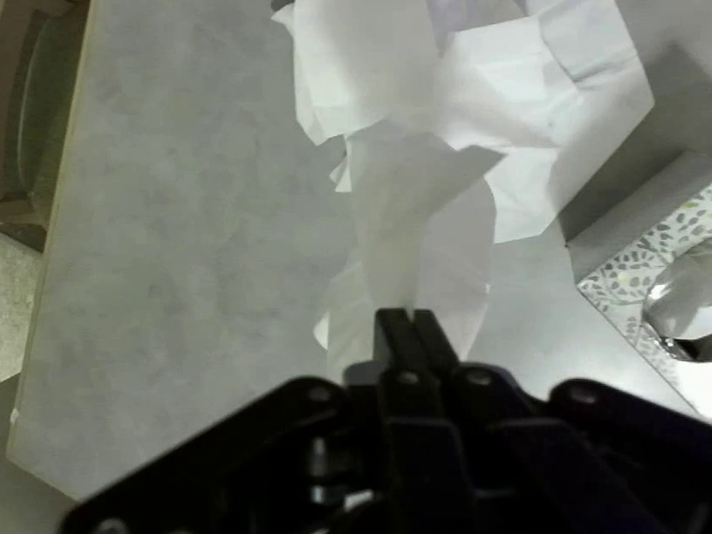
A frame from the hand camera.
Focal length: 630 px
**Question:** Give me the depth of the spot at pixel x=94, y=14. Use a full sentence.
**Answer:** The spot at pixel x=94, y=14 is at a depth of 60.6 cm.

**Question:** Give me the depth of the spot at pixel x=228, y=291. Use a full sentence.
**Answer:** The spot at pixel x=228, y=291 is at a depth of 63.1 cm.

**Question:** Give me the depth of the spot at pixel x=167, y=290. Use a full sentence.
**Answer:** The spot at pixel x=167, y=290 is at a depth of 65.1 cm.

